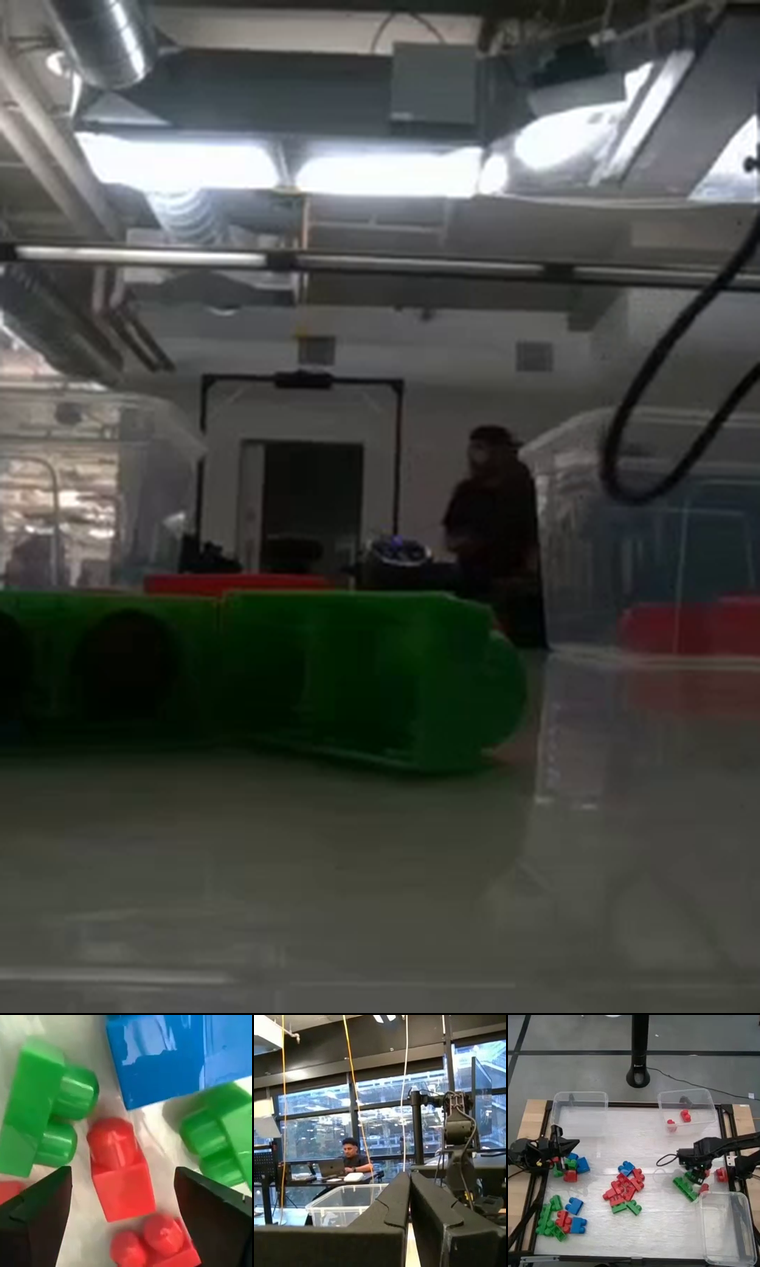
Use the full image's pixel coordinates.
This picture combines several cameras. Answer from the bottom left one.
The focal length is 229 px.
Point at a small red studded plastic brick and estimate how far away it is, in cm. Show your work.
Location: (120, 1170)
Opposite edges: (107, 1118), (130, 1217)
Size in the image = √((130 - 107)² + (1217 - 1118)²) = 102 px
Actual size ≈ 6.2 cm
Distance = focal length × actual size / size in the image = 229 × 6.2 / 102 = 13.9 cm
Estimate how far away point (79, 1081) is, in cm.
10.7
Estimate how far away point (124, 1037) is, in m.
0.09
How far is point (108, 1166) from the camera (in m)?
0.13
